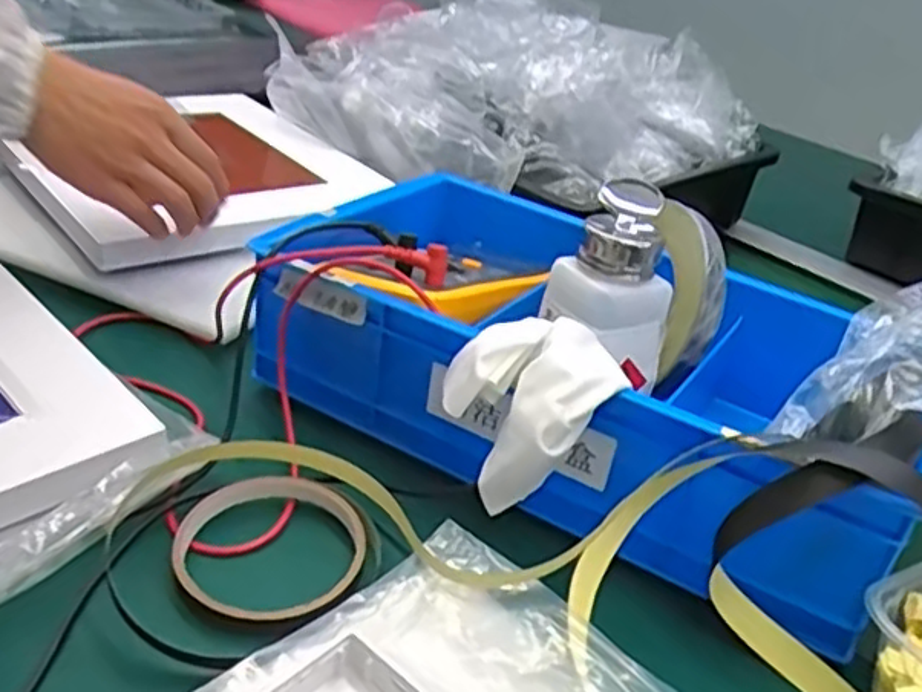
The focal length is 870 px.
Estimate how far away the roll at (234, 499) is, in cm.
38.9
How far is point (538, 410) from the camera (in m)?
0.362
